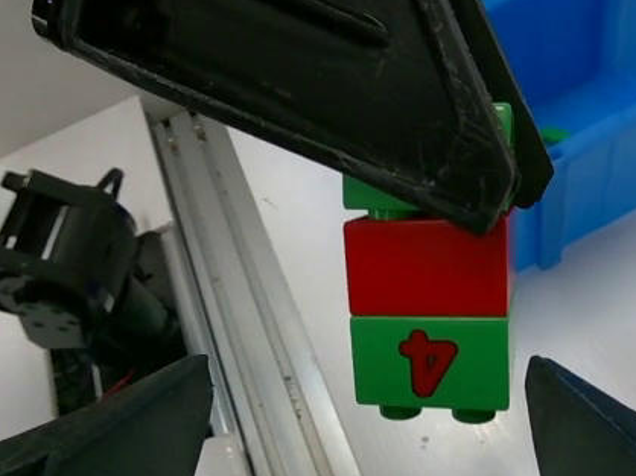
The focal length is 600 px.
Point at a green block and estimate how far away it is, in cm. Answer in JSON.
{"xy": [411, 361], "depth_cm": 12.3}
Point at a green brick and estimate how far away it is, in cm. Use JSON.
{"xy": [361, 196], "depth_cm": 11.7}
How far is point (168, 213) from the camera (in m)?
0.514
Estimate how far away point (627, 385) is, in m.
0.365
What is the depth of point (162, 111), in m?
0.616
